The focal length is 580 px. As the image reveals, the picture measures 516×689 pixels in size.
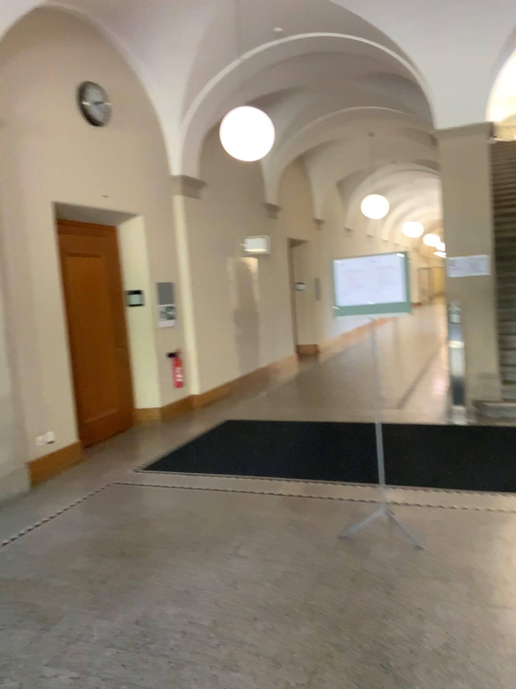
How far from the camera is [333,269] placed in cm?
367

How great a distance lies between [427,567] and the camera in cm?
322

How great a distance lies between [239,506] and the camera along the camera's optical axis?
171 inches

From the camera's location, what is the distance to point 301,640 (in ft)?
8.75

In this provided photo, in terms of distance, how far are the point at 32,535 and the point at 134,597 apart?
1.30 metres

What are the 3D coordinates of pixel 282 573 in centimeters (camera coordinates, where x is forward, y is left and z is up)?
(328, -14, -135)

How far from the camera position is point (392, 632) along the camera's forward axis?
267cm

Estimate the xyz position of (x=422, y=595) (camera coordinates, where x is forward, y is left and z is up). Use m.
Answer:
(2.96, -0.85, -1.32)

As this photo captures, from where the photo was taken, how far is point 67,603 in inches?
123

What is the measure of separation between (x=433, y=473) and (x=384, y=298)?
5.99ft

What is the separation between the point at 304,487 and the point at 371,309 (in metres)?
1.70

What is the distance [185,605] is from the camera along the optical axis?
9.91 feet

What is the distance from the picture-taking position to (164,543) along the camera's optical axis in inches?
148

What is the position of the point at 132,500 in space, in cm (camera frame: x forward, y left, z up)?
(457, 99, -130)

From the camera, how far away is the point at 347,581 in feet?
10.3
